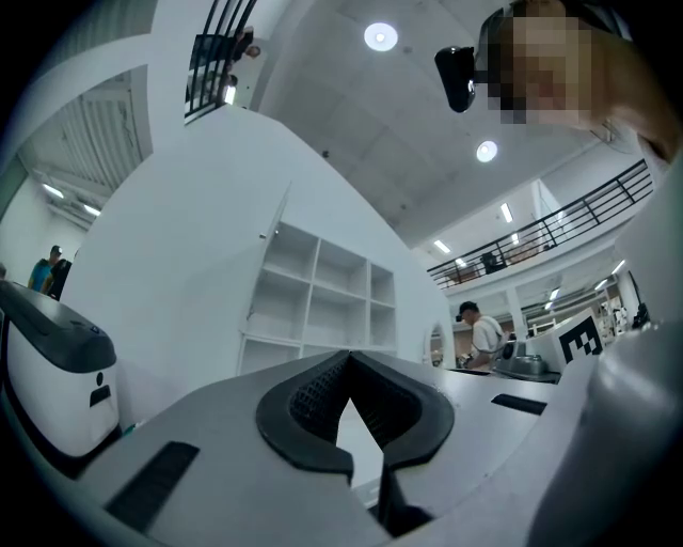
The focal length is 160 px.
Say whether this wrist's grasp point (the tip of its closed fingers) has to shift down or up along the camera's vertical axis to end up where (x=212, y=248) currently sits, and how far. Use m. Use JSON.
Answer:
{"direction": "up", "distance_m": 0.195}

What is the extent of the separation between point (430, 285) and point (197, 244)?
8.451ft

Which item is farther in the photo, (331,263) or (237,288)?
(331,263)

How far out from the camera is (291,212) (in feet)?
4.07

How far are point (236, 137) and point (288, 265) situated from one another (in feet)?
4.88

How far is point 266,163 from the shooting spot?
4.096ft

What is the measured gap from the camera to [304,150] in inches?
66.58

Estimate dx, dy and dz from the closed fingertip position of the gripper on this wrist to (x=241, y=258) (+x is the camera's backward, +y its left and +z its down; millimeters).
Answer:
(-780, 647, -140)

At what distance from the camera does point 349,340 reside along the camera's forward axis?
1.06m

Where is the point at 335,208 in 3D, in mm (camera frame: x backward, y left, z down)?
(-1579, 103, -645)

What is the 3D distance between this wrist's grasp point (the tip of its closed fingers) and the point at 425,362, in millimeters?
1881

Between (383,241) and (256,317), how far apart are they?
1.53 m

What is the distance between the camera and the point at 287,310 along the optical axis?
3.147 feet

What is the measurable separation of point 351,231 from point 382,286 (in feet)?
2.11

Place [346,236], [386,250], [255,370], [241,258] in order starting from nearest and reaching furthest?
1. [255,370]
2. [241,258]
3. [346,236]
4. [386,250]

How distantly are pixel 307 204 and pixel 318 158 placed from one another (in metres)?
0.92

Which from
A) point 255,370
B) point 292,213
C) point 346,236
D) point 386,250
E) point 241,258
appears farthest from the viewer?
point 386,250

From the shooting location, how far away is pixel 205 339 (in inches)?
24.92

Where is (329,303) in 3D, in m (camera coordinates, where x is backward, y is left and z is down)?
(-1.142, 0.118, 0.230)

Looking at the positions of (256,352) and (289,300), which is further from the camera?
(289,300)

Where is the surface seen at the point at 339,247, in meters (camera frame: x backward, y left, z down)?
(-1.067, 0.039, -0.165)

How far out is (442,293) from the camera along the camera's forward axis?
2342mm

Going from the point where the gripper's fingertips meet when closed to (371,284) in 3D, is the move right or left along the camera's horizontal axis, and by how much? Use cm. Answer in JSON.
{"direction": "right", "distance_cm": 22.7}

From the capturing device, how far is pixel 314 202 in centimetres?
143.3

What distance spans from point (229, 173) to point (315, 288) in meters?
1.16

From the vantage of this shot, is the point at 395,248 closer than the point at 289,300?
No

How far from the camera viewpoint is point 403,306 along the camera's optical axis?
1650 millimetres
